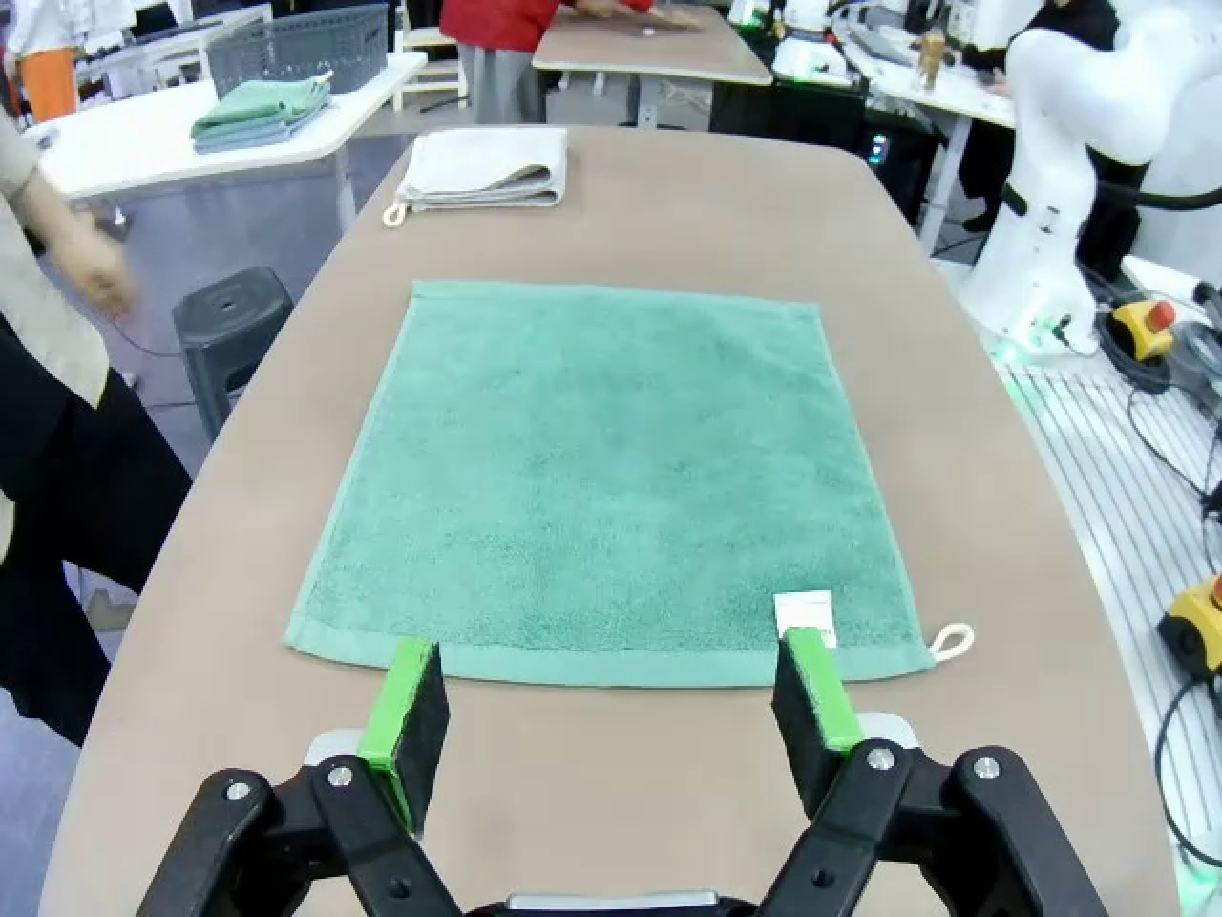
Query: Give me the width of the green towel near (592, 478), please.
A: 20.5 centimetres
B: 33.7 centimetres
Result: B
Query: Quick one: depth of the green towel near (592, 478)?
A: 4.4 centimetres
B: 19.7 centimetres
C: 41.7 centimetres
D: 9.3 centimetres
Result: C
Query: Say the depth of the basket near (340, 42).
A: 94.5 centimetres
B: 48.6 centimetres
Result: A
